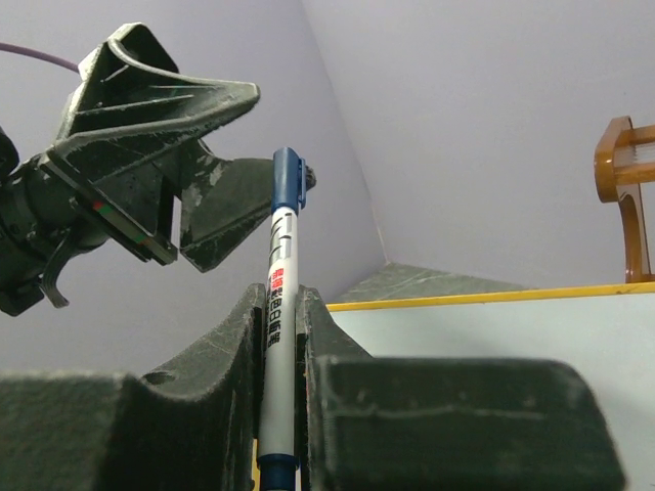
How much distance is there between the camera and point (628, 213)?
365 mm

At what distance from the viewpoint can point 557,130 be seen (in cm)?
60.6

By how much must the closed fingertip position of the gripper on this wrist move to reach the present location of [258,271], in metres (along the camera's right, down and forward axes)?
(-0.123, 0.033, 0.724)

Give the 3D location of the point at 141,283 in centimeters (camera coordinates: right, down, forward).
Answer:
(-31.9, 6.6, 74.5)

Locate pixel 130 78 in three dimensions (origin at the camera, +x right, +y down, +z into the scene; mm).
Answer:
(-94, -79, 205)

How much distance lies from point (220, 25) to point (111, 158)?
73.4cm

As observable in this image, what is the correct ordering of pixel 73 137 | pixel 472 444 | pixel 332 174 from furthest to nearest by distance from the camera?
pixel 332 174 → pixel 73 137 → pixel 472 444

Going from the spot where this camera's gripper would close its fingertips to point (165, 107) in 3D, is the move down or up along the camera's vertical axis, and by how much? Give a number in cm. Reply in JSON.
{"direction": "up", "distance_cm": 7.6}

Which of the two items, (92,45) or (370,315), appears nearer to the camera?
(370,315)

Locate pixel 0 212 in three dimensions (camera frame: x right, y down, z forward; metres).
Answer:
(-0.174, -0.018, 0.226)

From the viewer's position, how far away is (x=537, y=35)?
56.9 centimetres

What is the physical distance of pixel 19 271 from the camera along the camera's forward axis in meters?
0.239

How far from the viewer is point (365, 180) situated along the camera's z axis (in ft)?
3.264

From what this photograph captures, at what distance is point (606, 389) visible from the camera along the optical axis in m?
0.260

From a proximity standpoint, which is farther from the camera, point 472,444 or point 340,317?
point 340,317

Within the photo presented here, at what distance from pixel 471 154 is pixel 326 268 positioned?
1.262 ft

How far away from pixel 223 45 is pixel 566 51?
560 mm

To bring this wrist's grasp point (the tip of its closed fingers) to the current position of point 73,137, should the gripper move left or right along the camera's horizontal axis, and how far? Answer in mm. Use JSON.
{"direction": "left", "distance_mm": 88}

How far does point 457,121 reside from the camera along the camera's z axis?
0.727 metres

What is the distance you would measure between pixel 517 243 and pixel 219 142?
21.53 inches

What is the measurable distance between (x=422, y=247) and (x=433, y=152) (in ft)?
0.714

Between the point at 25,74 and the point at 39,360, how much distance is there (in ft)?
1.449

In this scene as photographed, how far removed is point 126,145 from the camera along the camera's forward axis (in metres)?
0.172

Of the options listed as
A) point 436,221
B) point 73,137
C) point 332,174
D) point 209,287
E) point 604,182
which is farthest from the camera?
point 332,174

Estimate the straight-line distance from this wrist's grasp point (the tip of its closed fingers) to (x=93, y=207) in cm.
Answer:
10.3

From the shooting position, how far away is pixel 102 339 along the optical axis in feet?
2.350

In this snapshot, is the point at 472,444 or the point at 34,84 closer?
the point at 472,444
